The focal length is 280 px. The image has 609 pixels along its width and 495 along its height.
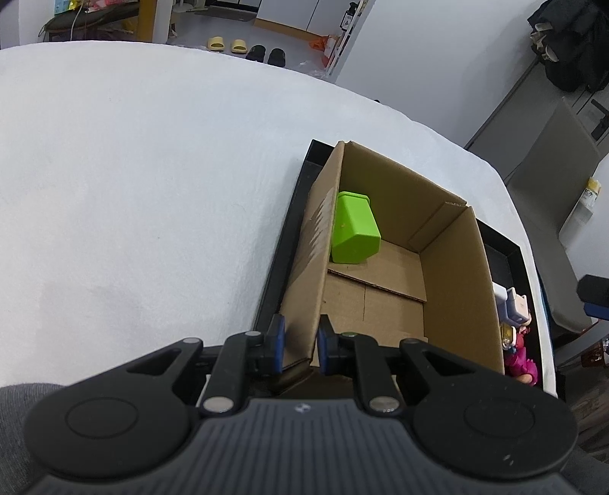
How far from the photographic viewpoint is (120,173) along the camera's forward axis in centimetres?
26.2

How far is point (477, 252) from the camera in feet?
0.738

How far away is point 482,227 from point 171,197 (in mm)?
451

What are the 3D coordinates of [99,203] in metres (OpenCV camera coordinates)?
(-0.209, -0.052, 0.235)

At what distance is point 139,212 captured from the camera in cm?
24.7

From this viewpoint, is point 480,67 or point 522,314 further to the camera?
point 480,67

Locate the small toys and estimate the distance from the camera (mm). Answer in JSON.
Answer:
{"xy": [519, 342], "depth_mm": 299}

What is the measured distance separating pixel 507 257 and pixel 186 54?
76.6 centimetres

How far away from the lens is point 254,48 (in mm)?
1441

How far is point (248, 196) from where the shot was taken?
300 millimetres

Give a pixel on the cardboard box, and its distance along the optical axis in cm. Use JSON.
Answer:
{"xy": [452, 274], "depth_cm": 25.1}

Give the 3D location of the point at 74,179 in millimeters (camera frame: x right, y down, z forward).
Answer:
(-259, -84, 238)

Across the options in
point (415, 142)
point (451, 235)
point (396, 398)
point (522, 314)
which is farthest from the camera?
point (415, 142)

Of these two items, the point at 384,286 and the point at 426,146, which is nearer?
the point at 384,286

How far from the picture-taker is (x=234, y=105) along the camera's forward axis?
0.392 m

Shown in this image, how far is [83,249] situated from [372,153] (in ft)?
0.919

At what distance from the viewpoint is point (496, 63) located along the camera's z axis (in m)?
1.007

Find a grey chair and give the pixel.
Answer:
(552,190)

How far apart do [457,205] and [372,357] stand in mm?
232

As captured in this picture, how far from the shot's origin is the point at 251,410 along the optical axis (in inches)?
2.23
